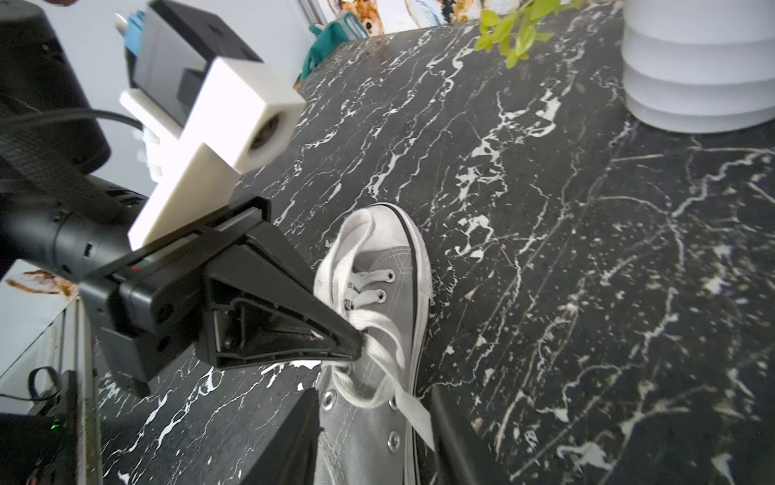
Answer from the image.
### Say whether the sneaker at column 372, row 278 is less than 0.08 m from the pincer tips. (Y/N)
N

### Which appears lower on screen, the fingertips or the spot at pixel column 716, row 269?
the fingertips

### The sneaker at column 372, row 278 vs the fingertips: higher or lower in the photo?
higher

